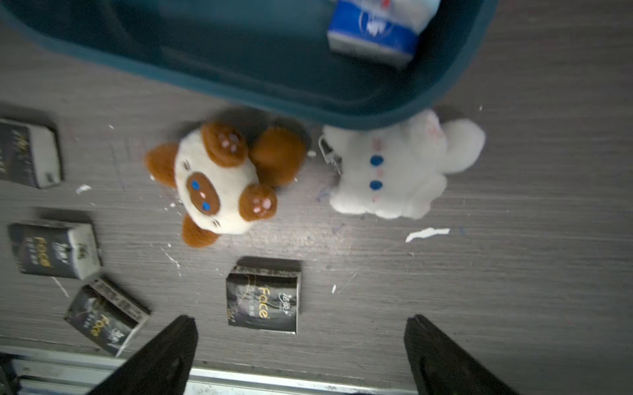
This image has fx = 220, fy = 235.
Between the white plush at pixel [401, 168] and the brown-and-white plush at pixel [219, 185], the one that comes first in depth is the white plush.
The brown-and-white plush at pixel [219, 185] lies at a distance from the white plush at pixel [401, 168] of about 11.8 cm.
Measured from the camera, the spot at pixel [476, 293] is 18.8 cm away.
Of the two, the spot at pixel [220, 352] and the spot at pixel [280, 258], the one nearest the camera is the spot at pixel [280, 258].
The range from the camera to the spot at pixel [463, 186] is 16.8 cm.
Between the spot at pixel [362, 176] and the spot at pixel [359, 241], the one more in the foreground is the spot at pixel [362, 176].
